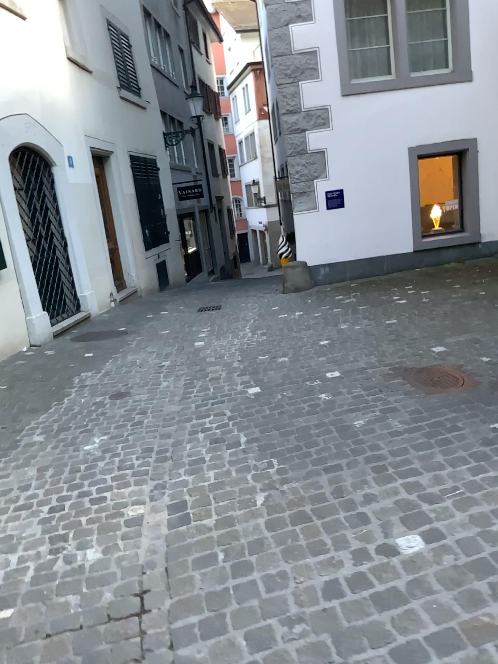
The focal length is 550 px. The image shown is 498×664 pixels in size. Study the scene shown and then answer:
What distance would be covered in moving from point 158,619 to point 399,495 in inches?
42.5

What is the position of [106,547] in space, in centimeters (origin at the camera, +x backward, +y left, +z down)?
(-232, 59, 93)

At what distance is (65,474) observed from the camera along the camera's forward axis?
3049 mm

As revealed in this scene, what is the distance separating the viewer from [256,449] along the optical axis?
9.97 ft

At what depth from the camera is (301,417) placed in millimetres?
3346

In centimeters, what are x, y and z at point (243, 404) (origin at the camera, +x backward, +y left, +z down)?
(-375, 3, 54)

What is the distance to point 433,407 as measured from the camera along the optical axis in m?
3.14

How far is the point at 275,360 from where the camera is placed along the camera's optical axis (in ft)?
15.3

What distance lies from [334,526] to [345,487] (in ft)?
0.98

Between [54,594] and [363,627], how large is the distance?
1.14m

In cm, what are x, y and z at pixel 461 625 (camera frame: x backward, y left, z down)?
(-161, -62, 87)

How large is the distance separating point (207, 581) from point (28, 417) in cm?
253

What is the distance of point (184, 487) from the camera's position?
8.99 feet

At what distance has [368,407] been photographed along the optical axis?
10.9 ft

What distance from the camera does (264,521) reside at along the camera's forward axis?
7.64 ft

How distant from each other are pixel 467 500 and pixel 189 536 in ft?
3.72

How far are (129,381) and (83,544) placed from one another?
2419 mm

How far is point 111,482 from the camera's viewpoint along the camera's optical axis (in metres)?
2.89
